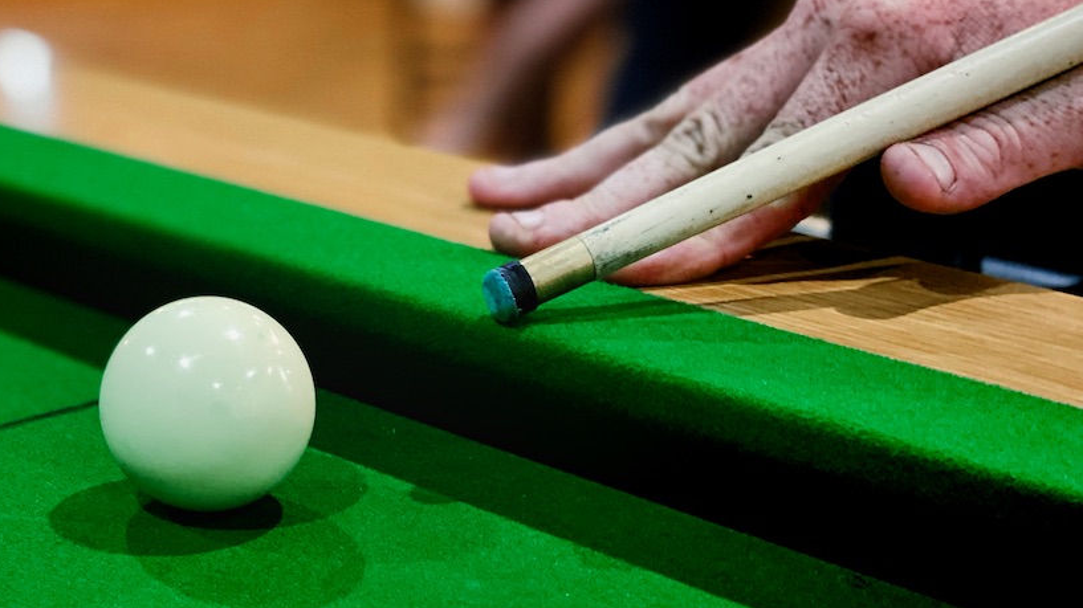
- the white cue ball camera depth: 0.533 meters.
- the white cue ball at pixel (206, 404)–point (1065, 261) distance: 0.325 meters.
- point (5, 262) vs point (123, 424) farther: Point (5, 262).
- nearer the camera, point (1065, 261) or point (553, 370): Point (553, 370).
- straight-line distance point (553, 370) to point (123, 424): 0.109 meters.
